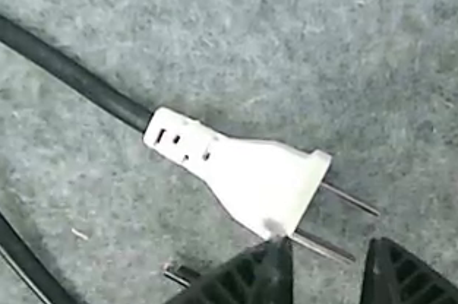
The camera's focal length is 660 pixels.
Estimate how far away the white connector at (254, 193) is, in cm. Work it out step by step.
Actual span ≈ 1.9 cm
Endpoints: (245, 225), (269, 142)
Span in pixels = √((269 - 245)² + (225 - 142)²) = 86 px
Depth = focal length × actual span / span in pixels = 660 × 1.9 / 86 = 14.6 cm
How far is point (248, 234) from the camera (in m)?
0.156
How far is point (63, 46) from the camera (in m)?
0.150
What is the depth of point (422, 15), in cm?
15.2
